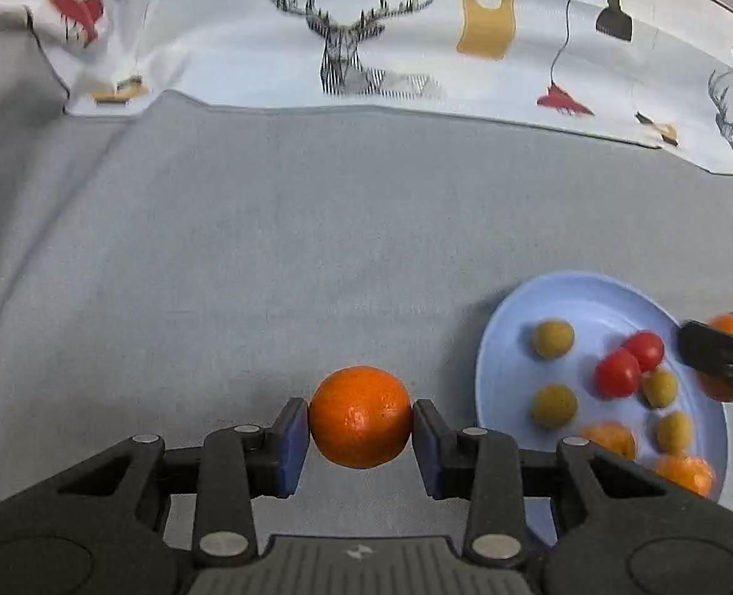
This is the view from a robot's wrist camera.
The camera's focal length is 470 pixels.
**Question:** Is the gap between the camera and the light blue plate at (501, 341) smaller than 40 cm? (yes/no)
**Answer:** yes

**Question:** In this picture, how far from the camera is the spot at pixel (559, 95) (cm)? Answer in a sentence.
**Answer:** The depth of the spot at pixel (559, 95) is 48.3 cm.

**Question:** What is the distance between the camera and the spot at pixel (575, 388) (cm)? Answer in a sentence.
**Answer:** The spot at pixel (575, 388) appears at a camera distance of 27.3 cm.

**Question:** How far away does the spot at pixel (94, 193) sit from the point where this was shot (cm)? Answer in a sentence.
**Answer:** The spot at pixel (94, 193) is at a depth of 29.0 cm.

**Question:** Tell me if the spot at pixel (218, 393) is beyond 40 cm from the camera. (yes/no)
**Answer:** no

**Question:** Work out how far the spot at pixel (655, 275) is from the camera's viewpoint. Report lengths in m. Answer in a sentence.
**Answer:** The distance from the camera to the spot at pixel (655, 275) is 0.347 m.

